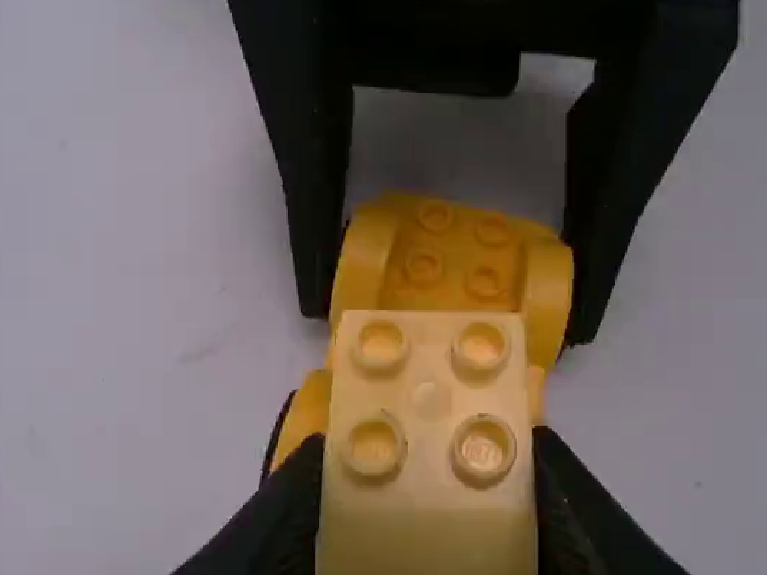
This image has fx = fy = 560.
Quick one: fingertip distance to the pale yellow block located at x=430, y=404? around 1.4 centimetres
